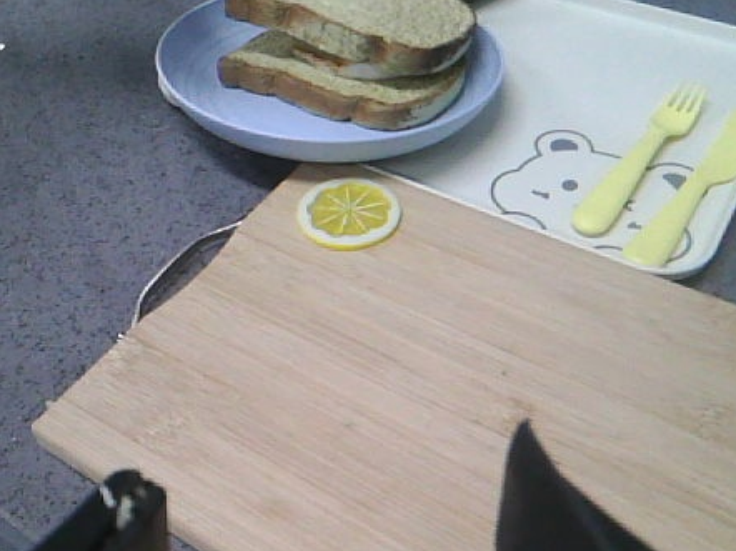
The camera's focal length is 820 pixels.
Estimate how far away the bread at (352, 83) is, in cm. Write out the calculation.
Physical size ≈ 15.5 cm
Edge pixels: (218, 62), (452, 99)
Apparent size = √((452 - 218)² + (99 - 62)²) = 237 px
Depth = focal length × physical size / apparent size = 820 × 15.5 / 237 = 53.6 cm
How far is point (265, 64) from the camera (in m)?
0.534
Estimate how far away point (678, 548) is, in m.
0.325
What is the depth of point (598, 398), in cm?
37.4
